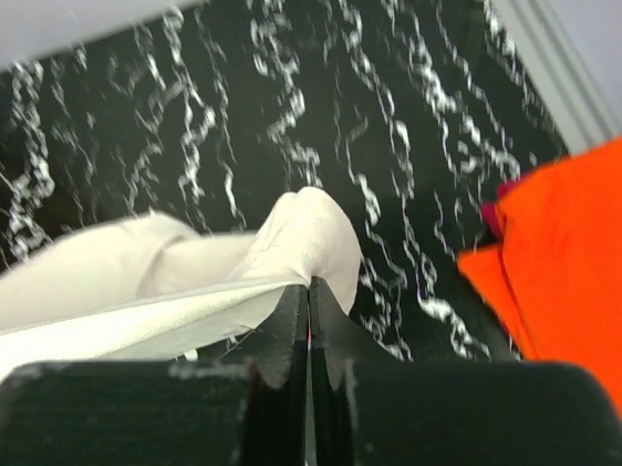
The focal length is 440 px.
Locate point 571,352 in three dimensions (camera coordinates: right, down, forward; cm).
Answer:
(20.6, 9.5, 33.8)

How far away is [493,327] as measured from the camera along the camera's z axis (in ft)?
1.29

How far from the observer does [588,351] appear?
336 millimetres

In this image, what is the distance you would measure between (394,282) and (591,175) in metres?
0.19

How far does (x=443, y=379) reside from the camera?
3.3cm

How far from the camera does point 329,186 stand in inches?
18.18

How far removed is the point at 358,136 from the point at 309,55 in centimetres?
12.6

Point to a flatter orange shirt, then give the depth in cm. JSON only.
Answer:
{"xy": [587, 249], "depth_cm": 35.3}

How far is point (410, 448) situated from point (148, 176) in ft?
1.70

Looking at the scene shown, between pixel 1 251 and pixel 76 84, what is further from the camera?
pixel 76 84

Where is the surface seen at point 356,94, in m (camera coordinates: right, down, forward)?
(0.052, -0.157, 0.490)

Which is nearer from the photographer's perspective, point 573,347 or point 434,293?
point 573,347

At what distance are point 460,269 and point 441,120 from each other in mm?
171

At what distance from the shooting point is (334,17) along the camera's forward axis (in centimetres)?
52.7

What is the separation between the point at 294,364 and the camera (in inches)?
3.06

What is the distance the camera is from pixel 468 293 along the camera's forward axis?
0.41 m

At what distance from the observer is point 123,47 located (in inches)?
22.42

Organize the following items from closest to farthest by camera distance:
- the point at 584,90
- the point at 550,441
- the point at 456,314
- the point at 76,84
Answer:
1. the point at 550,441
2. the point at 456,314
3. the point at 584,90
4. the point at 76,84
